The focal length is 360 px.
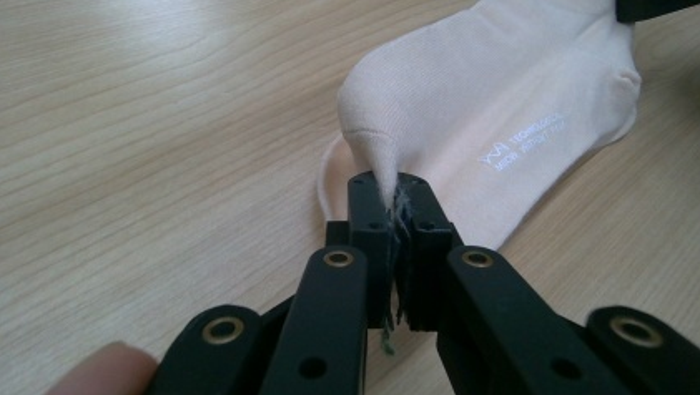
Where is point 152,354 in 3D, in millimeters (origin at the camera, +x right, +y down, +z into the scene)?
(-60, 47, 108)

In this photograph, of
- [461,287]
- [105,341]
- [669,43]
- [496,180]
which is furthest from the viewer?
[669,43]

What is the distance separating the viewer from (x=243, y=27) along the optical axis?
176 mm

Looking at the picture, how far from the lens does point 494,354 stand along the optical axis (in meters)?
0.053

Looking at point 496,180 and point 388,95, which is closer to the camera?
point 388,95

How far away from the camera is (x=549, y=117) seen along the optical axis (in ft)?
0.491

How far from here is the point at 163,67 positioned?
157 mm

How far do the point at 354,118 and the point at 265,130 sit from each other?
0.062 meters

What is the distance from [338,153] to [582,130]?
0.115 m

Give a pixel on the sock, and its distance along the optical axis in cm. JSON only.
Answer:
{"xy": [496, 90], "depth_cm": 14.5}

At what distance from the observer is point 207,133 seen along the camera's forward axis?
0.146 metres

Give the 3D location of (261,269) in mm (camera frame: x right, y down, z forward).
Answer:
(-31, 25, 125)

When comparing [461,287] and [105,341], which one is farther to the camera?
[105,341]

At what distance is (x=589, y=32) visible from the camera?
0.172 meters

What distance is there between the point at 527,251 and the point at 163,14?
19.7cm

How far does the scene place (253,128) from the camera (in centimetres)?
15.1

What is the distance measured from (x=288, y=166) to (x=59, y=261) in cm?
8.2

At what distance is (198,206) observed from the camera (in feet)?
0.431
